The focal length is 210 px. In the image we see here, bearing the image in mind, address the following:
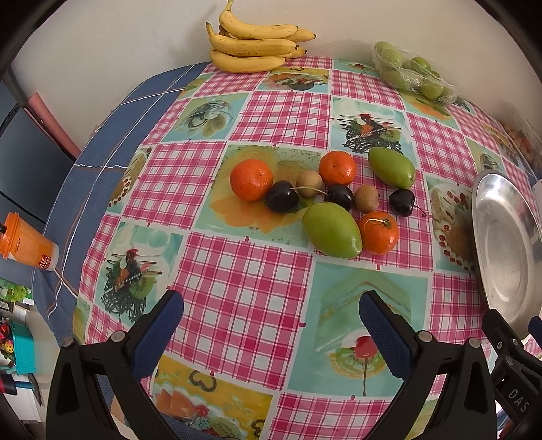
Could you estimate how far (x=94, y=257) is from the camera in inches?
8.21

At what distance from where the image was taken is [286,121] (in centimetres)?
24.8

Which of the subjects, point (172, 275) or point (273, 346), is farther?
point (172, 275)

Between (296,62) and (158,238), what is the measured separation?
426mm

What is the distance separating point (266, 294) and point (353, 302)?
75mm

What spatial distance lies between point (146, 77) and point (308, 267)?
73.1cm

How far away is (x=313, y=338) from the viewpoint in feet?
0.497

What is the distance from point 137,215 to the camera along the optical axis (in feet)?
0.732

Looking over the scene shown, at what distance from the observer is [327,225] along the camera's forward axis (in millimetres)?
156

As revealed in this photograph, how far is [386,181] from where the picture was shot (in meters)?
0.182

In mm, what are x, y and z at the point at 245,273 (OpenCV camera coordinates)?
(-22, 36, 180)

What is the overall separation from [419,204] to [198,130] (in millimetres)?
305

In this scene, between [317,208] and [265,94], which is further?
[265,94]

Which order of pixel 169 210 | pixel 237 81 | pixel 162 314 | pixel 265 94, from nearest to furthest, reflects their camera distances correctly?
pixel 162 314 < pixel 169 210 < pixel 265 94 < pixel 237 81

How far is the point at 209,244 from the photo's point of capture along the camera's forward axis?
0.643 feet

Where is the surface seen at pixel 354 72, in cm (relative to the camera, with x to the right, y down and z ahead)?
(16.7, -31.9, 29.8)

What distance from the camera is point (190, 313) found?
170mm
